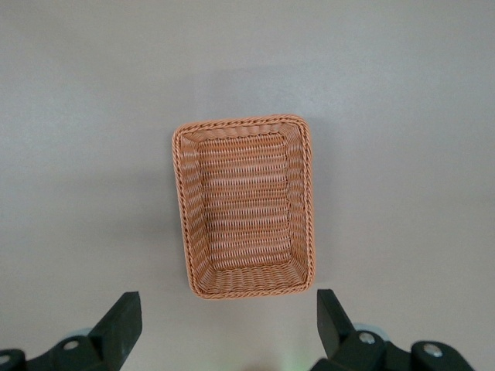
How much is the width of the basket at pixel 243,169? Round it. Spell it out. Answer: Twenty-four centimetres.
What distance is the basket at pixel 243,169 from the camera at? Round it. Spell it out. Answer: Sixty centimetres.
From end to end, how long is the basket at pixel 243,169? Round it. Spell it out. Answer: Thirty-four centimetres.
